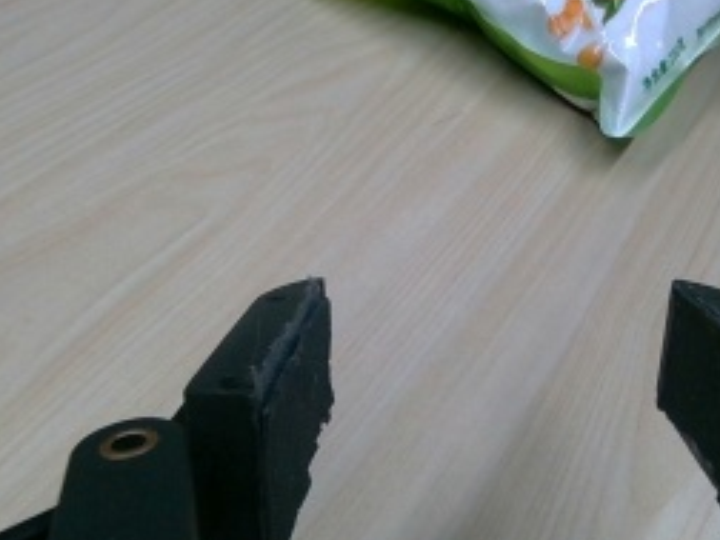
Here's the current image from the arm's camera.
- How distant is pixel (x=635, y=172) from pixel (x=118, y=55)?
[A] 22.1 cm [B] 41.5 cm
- A
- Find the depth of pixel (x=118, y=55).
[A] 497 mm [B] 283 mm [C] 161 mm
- B
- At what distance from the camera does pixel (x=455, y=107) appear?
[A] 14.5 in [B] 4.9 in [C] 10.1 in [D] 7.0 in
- C
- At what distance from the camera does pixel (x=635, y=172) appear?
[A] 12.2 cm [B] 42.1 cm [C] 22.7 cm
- C
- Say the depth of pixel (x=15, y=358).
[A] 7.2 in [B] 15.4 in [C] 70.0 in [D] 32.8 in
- A
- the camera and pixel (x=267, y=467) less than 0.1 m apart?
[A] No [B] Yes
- B
